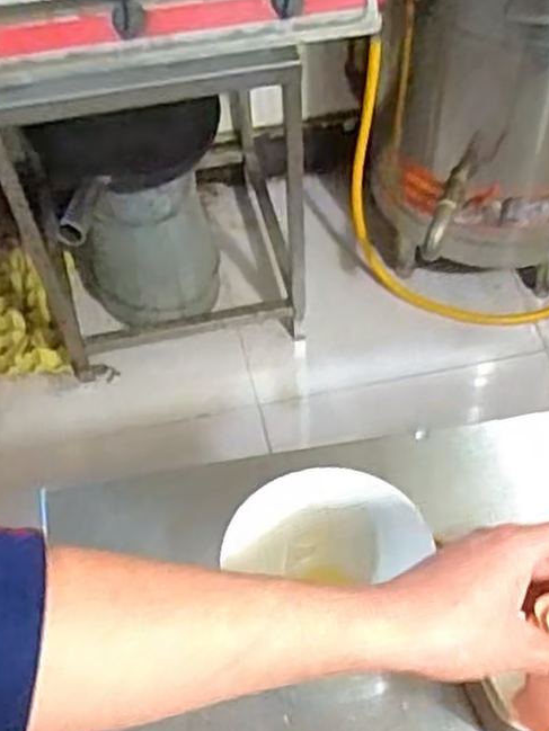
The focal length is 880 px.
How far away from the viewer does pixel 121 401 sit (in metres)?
1.883

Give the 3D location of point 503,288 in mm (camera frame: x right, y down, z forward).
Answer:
(500, -159, 1955)

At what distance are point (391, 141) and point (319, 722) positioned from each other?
56.11 inches

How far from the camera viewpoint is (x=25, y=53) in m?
1.373

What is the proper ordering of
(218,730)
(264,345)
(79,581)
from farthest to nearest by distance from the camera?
1. (264,345)
2. (218,730)
3. (79,581)

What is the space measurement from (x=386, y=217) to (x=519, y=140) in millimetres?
416

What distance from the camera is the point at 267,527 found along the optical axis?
2.083 feet

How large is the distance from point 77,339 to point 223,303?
33.6 centimetres

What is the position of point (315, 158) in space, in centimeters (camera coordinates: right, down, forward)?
(10.6, -46.5, 223.2)

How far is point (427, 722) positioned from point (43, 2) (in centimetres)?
111.2

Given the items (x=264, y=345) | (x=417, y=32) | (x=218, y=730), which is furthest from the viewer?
(x=264, y=345)

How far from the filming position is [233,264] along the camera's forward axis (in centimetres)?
202.3

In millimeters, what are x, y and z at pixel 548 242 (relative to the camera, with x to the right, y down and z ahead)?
(527, -227, 1730)

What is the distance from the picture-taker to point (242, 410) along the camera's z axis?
1.887 meters

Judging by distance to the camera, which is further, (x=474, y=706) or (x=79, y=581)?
(x=474, y=706)

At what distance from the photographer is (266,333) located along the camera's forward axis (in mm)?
1861

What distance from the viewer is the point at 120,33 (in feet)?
4.558

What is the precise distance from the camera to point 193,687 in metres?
0.418

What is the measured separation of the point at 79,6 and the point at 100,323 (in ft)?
2.138

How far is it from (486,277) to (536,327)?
0.509 ft

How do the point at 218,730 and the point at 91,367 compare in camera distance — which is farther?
the point at 91,367

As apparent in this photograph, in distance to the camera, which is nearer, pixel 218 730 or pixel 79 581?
pixel 79 581

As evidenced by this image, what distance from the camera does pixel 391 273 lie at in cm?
199.8
